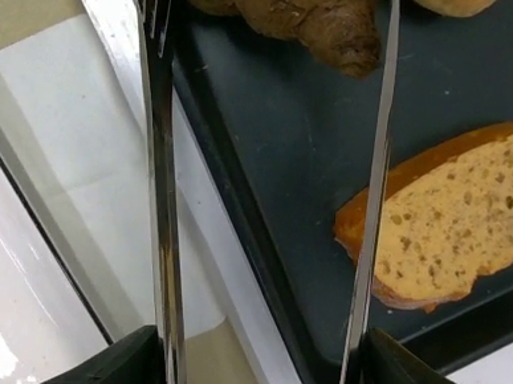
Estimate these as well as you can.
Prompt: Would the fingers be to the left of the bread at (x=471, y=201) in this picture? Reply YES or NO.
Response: YES

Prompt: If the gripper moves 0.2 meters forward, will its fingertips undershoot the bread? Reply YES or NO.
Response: NO

